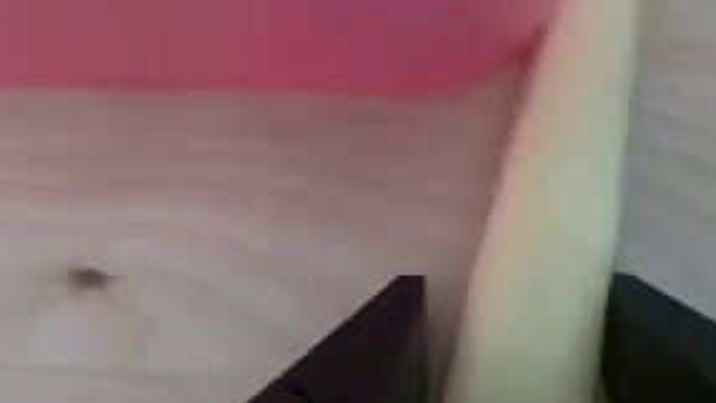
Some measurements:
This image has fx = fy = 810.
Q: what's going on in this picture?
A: a blurry close-up of a long cream-coloured object between two black gripper fingers, over a pale wood-grain surface with something pink at the top.
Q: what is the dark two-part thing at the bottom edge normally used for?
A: gripping and picking things up
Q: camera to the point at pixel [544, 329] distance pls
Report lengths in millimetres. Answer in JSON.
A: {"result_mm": 90}
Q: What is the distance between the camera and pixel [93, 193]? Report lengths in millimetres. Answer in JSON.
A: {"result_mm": 106}
